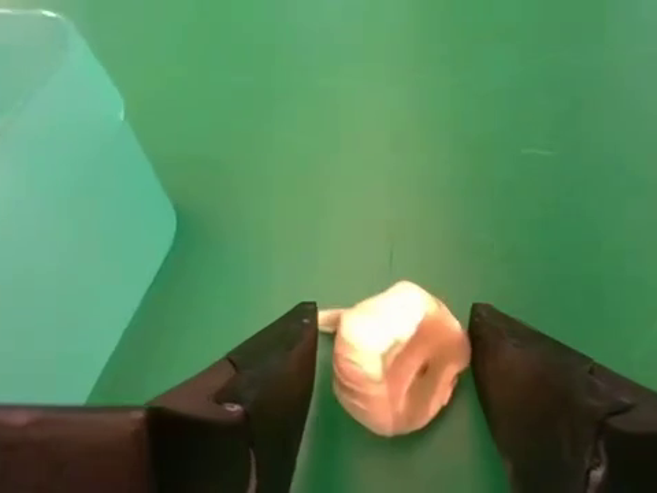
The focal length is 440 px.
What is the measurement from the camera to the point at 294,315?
3.96 inches

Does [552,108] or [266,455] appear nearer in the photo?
[266,455]

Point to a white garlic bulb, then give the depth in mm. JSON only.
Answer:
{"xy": [398, 363], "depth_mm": 94}

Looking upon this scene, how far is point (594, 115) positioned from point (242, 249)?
122 millimetres

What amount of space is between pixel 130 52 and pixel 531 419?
0.719 feet

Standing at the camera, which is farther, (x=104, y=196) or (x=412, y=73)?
(x=412, y=73)

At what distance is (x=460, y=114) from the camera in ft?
0.499

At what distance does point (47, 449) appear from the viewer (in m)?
0.036

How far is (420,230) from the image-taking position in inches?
5.13

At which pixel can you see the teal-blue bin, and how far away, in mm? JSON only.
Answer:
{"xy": [14, 218], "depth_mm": 92}

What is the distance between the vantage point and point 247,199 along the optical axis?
149mm

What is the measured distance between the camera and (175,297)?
134mm

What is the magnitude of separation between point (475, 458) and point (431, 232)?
61mm

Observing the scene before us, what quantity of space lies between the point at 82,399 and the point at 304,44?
15.4cm

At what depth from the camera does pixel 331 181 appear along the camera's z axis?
0.480ft

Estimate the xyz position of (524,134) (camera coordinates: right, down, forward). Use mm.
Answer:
(64, -37, 143)

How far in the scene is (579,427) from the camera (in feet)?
0.193

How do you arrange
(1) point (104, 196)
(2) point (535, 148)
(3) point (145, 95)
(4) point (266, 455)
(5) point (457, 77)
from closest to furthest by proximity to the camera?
(4) point (266, 455), (1) point (104, 196), (2) point (535, 148), (5) point (457, 77), (3) point (145, 95)

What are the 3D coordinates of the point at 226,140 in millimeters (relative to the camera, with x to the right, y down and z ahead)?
(-37, -39, 165)
